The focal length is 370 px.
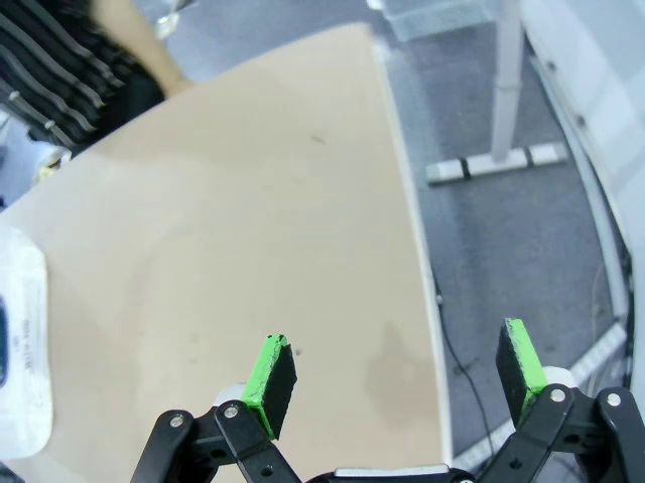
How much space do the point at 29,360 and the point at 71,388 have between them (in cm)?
14.4

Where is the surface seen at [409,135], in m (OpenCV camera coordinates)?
(0.369, -0.468, 1.391)

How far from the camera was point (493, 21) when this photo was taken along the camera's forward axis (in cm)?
141.6

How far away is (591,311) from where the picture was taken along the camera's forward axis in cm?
102.1

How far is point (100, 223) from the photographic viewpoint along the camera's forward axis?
1.486 ft

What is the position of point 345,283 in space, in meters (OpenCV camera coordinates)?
(0.023, 0.026, 0.309)

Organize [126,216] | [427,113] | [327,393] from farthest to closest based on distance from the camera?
[427,113] → [126,216] → [327,393]

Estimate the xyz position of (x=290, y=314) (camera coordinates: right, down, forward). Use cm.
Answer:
(-2.3, 5.4, 31.8)

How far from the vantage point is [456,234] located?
125.6 centimetres

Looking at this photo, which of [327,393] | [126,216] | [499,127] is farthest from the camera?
[499,127]

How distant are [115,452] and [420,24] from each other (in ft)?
6.162

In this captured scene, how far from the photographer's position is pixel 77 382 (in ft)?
1.276

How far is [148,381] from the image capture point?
1.146 feet

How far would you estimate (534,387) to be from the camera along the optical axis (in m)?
0.087

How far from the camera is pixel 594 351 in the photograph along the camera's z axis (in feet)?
3.225

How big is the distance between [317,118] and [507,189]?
111.2 centimetres

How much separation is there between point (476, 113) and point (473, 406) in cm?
111.3

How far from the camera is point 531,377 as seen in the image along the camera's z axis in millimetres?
91

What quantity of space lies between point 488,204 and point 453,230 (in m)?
0.168

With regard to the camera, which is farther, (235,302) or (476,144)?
(476,144)

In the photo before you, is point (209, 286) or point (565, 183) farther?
point (565, 183)

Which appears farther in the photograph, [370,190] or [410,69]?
[410,69]

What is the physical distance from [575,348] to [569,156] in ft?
2.356
